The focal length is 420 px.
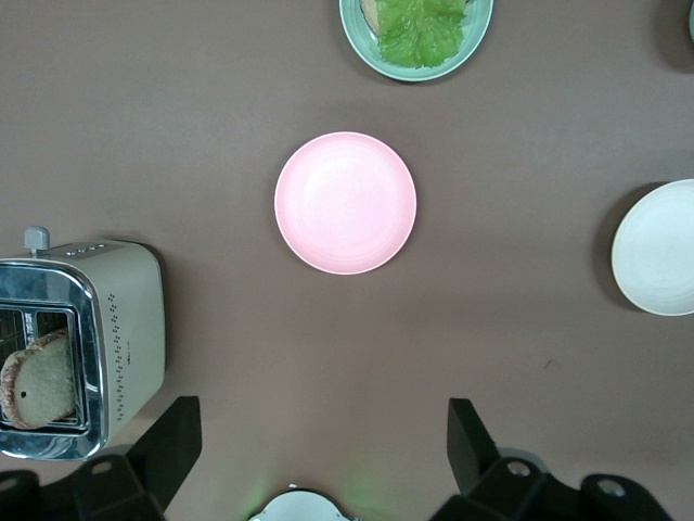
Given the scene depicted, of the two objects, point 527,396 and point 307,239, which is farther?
point 527,396

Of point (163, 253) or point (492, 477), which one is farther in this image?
point (163, 253)

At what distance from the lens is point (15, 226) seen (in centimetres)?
62.7

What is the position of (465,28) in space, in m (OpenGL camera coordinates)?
(0.154, 0.315, -0.555)

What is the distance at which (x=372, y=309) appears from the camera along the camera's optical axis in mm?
648

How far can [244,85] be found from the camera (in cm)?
58.4

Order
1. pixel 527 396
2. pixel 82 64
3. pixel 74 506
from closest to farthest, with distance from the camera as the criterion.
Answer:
pixel 74 506 → pixel 82 64 → pixel 527 396

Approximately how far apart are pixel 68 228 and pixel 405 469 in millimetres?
655

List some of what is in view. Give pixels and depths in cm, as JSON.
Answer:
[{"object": "pink plate", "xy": [344, 201], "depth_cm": 61.1}]

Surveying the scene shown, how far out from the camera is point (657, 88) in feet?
1.90

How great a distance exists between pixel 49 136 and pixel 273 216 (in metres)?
0.34

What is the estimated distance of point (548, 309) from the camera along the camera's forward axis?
0.64 metres

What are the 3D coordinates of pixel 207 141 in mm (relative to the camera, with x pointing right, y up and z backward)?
(-204, 177, -600)

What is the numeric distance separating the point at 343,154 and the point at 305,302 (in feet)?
0.74

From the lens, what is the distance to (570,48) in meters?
0.57

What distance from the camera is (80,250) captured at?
0.54m

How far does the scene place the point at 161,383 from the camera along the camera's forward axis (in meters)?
0.64

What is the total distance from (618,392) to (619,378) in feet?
0.08
